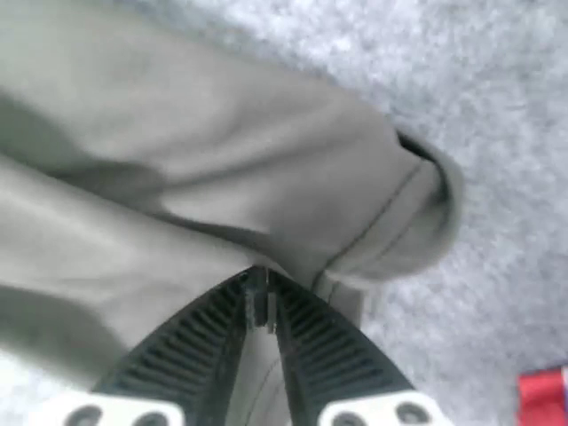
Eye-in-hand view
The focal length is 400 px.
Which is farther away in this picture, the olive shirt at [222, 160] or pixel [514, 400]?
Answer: That would be pixel [514, 400].
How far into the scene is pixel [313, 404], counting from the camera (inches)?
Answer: The depth is 3.1 inches.
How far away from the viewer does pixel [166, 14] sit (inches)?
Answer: I'd estimate 4.2 inches.
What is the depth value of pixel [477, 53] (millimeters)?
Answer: Its depth is about 106 millimeters.
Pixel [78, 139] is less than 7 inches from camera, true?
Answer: yes
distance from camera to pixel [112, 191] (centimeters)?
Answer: 12.6 centimeters from the camera.
